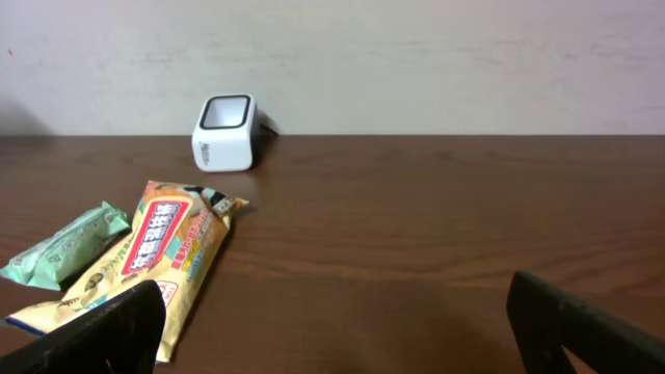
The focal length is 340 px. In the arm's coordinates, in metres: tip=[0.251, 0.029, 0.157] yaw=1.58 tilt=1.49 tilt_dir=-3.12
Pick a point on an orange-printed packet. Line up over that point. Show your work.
Orange-printed packet: pixel (164, 254)
Going straight down, the gripper lands: below the picture
Gap right in the picture ~ -0.158 m
Gap up in the picture ~ 0.165 m
Picture right, in the arm's axes = (cos(yaw), sin(yaw)) = (cos(1.58), sin(1.58)) = (-0.009, 1.000)
Picture up, in the arm's axes = (-sin(yaw), cos(yaw)) = (-1.000, -0.009)
Move = gap right * picture right + gap up * picture up = -0.158 * (-0.009, 1.000) + 0.165 * (-1.000, -0.009) = (-0.164, -0.159) m
Goal = tip + move = (0.251, 0.029) + (-0.164, -0.159) = (0.087, -0.130) m
Length of the move = sqrt((-0.164)**2 + (-0.159)**2) = 0.228 m
Lined up before the move (within 0.02 m)? 0.228 >= 0.02, so no
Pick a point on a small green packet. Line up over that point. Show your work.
Small green packet: pixel (45, 264)
Going straight down, the gripper lands: below the picture
Gap right in the picture ~ -0.278 m
Gap up in the picture ~ 0.170 m
Picture right, in the arm's axes = (cos(yaw), sin(yaw)) = (cos(1.58), sin(1.58)) = (-0.009, 1.000)
Picture up, in the arm's axes = (-sin(yaw), cos(yaw)) = (-1.000, -0.009)
Move = gap right * picture right + gap up * picture up = -0.278 * (-0.009, 1.000) + 0.170 * (-1.000, -0.009) = (-0.167, -0.280) m
Goal = tip + move = (0.251, 0.029) + (-0.167, -0.280) = (0.084, -0.251) m
Length of the move = sqrt((-0.167)**2 + (-0.280)**2) = 0.326 m
Lined up before the move (within 0.02 m)? 0.326 >= 0.02, so no
